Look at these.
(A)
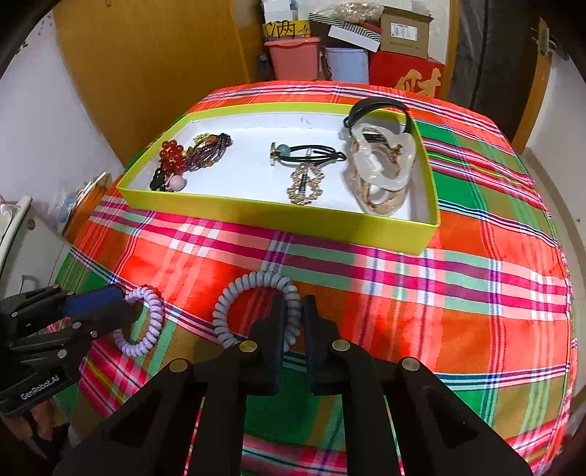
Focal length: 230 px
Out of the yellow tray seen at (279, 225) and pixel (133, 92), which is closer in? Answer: The yellow tray seen at (279, 225).
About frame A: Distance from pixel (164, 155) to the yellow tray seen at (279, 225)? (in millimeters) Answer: 163 millimetres.
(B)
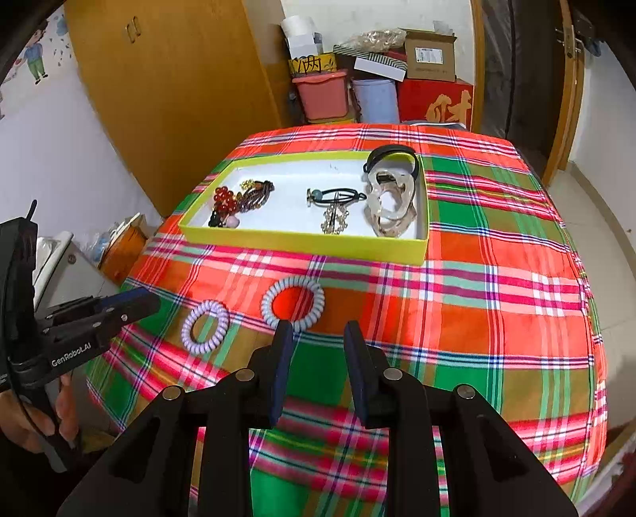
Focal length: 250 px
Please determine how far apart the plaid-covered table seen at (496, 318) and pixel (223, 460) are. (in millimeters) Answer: 209 millimetres.
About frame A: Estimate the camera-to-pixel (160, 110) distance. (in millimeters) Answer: 662 millimetres.
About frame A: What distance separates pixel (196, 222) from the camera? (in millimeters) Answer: 175 millimetres.
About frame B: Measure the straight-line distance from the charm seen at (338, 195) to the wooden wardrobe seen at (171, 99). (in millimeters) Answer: 839 millimetres.
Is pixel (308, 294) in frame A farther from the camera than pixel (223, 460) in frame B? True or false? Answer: True.
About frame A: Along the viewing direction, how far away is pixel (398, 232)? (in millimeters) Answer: 123 millimetres.
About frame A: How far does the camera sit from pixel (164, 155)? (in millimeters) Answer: 202 millimetres.
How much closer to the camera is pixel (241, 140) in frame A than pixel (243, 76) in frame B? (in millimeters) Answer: 350 millimetres.
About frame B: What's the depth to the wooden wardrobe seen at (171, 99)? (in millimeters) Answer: 620 millimetres.
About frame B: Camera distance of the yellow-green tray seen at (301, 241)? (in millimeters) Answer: 222 millimetres.
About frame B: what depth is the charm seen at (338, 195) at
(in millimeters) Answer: 282 millimetres.
